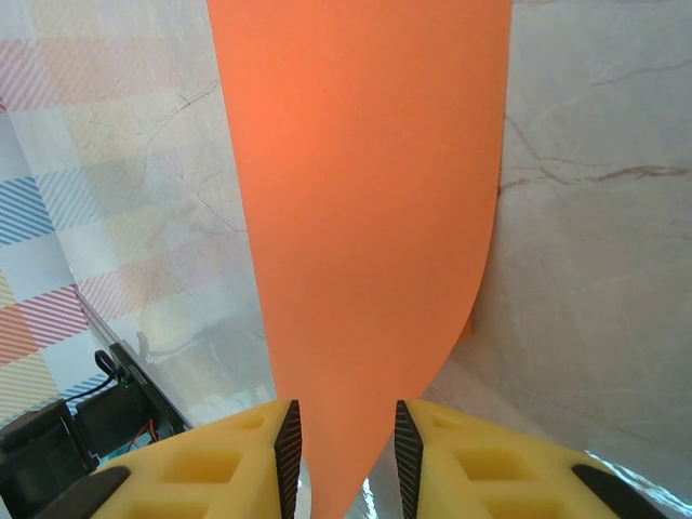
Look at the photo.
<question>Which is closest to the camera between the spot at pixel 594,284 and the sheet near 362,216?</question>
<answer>The spot at pixel 594,284.</answer>
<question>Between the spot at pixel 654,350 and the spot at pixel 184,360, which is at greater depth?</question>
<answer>The spot at pixel 184,360.</answer>
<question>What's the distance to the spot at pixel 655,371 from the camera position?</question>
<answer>0.070 m.</answer>
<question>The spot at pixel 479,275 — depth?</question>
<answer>0.090 m.</answer>
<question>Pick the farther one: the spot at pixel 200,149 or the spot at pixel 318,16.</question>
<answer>The spot at pixel 200,149.</answer>
